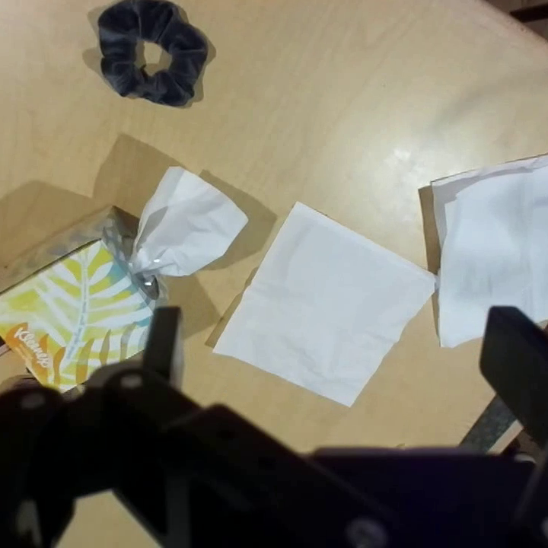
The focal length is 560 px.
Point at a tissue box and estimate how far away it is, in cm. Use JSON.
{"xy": [76, 312], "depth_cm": 50.6}
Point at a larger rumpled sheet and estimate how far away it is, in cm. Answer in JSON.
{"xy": [526, 244], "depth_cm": 64.0}
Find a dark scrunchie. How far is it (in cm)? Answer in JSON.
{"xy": [183, 58], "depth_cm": 52.1}
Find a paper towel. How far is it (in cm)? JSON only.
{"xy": [323, 305], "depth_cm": 65.5}
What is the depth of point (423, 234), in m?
0.632
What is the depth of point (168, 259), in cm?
52.6
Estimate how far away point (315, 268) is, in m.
0.636
